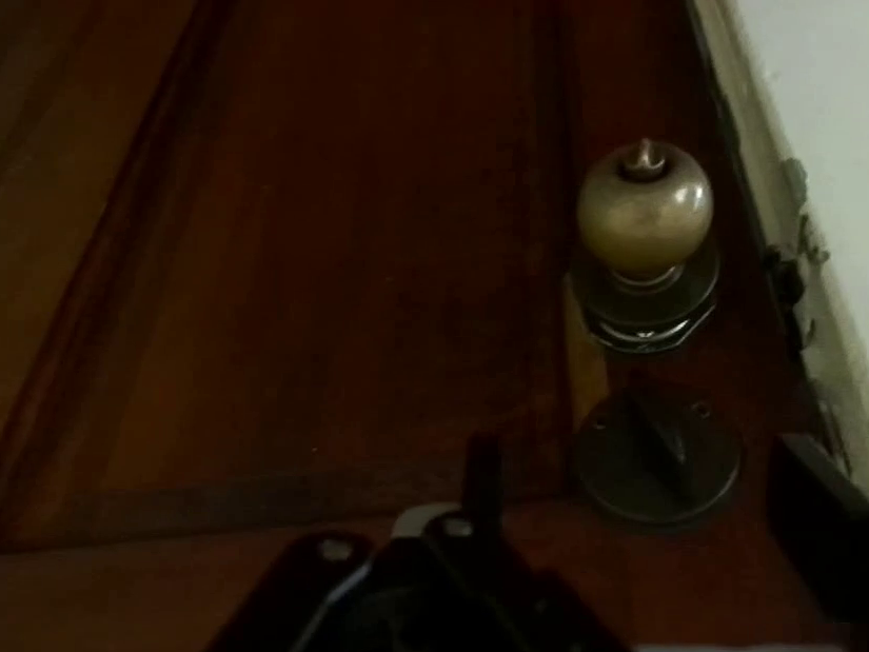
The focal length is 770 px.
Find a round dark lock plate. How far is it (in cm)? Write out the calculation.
Pixel: (657, 456)
Edges: (583, 425), (731, 491)
Apparent size = √((731 − 583)² + (491 − 425)²) = 162 px
True size ≈ 6.3 cm
Depth = focal length × true size / apparent size = 770 × 6.3 / 162 = 29.9 cm
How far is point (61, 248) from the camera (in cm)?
46.9
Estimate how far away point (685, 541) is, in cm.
28.5
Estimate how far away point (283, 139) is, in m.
0.52
